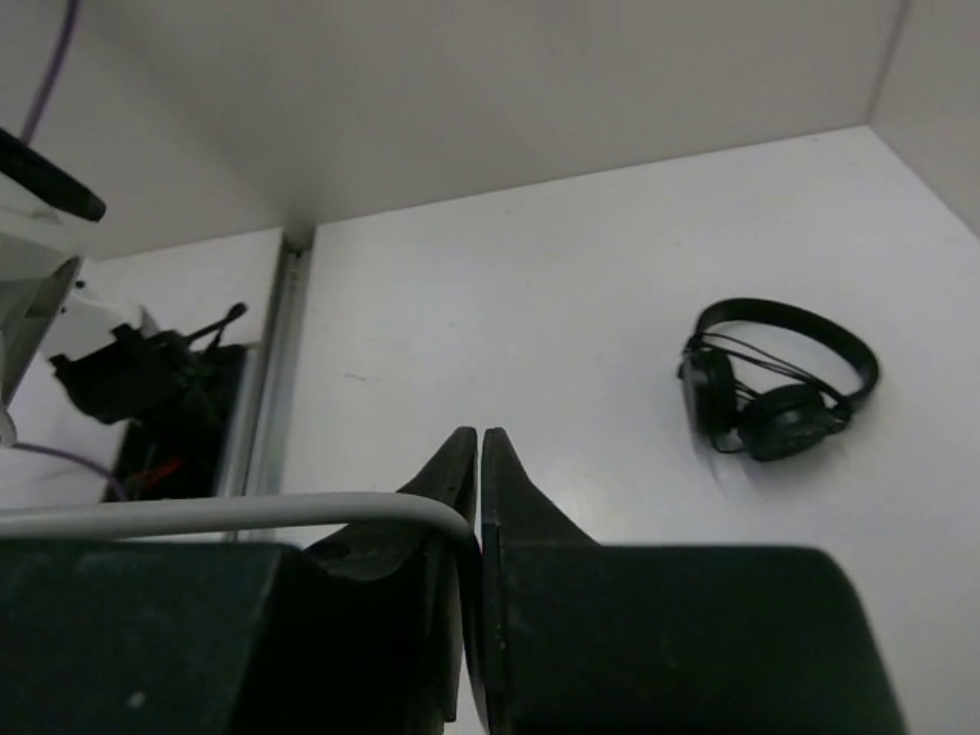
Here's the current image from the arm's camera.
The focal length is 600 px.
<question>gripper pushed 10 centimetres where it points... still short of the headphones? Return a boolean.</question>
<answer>true</answer>
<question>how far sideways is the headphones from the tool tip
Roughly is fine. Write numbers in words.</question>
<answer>twenty-one centimetres to the right</answer>
